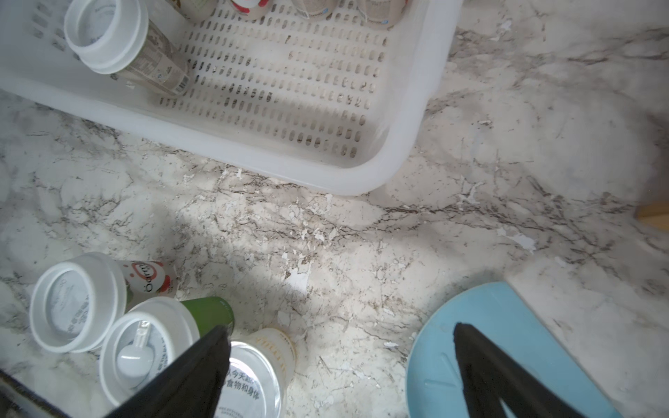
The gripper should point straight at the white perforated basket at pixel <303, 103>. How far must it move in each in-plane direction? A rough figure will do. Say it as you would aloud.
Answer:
left four centimetres, up seven centimetres
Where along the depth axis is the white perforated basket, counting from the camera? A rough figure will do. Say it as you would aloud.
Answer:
twenty-five centimetres
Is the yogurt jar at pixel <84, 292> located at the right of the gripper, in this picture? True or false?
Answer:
false
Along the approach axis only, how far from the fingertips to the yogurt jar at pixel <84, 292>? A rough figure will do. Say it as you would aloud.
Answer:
seven centimetres
